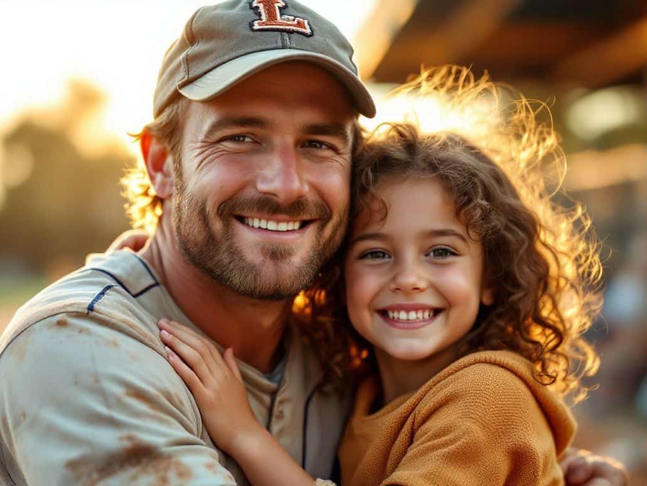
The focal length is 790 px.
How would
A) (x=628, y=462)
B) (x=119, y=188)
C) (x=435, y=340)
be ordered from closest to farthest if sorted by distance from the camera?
(x=435, y=340) < (x=119, y=188) < (x=628, y=462)

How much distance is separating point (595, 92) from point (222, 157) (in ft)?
30.7

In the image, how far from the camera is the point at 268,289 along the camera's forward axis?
2.23 m

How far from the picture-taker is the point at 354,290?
249cm

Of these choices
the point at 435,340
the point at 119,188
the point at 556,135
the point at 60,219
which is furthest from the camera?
the point at 60,219

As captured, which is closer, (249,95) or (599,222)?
(249,95)

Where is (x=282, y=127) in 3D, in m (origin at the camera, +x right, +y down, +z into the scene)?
(-0.12, -0.32, 2.22)

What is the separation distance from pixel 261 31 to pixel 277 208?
496mm

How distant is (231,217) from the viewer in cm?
224

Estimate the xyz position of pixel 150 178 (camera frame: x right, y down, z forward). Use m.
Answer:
(-0.57, -0.21, 2.58)

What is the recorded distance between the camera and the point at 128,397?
168cm

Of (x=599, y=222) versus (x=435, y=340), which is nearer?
(x=435, y=340)

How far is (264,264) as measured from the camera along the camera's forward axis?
223cm

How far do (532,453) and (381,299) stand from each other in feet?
2.17

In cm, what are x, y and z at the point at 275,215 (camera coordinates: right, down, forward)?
(-13, -8, 223)

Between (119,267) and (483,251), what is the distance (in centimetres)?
117

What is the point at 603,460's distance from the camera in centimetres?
275

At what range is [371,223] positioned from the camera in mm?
2464

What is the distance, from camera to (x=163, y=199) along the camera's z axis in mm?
2545

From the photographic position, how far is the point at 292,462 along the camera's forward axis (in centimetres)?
206

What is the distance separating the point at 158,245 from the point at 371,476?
3.09 feet

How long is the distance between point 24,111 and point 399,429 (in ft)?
210

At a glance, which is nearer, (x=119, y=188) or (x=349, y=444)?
(x=349, y=444)
